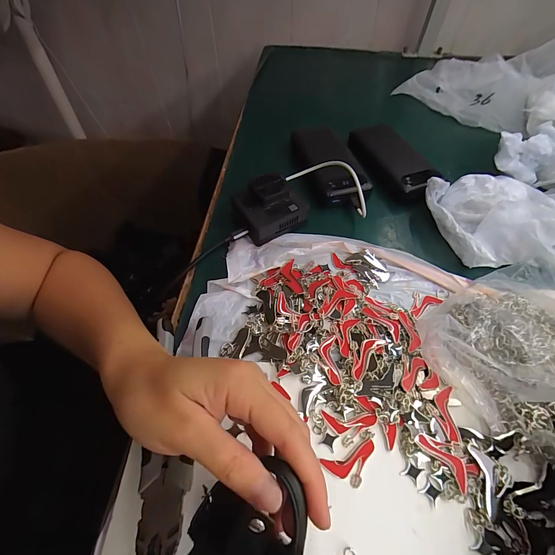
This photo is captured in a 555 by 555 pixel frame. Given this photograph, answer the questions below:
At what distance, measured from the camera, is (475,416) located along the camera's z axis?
0.254 m

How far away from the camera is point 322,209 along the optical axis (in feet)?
1.260

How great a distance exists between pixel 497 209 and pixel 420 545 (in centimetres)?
32.4

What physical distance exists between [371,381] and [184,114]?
1077 mm

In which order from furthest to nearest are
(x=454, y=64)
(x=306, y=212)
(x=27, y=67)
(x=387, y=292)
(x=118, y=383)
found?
(x=27, y=67) → (x=454, y=64) → (x=306, y=212) → (x=387, y=292) → (x=118, y=383)

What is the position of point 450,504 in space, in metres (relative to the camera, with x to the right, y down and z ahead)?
(0.131, 0.172, 0.221)

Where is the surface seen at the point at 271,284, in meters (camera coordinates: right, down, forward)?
(-0.007, 0.008, 0.324)

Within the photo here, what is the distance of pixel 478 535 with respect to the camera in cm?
21.0

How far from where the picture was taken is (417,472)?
0.231 metres

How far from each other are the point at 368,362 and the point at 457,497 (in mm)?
114

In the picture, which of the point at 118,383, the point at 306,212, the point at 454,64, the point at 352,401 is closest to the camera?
the point at 118,383

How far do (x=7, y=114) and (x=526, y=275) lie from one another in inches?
54.87

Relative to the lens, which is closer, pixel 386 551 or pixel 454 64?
pixel 386 551

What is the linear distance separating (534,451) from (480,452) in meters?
0.042

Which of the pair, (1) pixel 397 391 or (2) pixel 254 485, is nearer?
(2) pixel 254 485

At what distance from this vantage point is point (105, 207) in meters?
1.138

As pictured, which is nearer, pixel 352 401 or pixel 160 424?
pixel 160 424

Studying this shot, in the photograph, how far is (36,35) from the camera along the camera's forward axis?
0.713 meters

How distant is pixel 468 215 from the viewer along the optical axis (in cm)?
34.8

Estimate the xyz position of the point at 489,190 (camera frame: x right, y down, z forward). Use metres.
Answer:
(0.253, -0.104, 0.350)

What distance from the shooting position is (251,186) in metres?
0.358

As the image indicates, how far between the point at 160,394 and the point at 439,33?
2.821 ft

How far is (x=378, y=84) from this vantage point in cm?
80.6
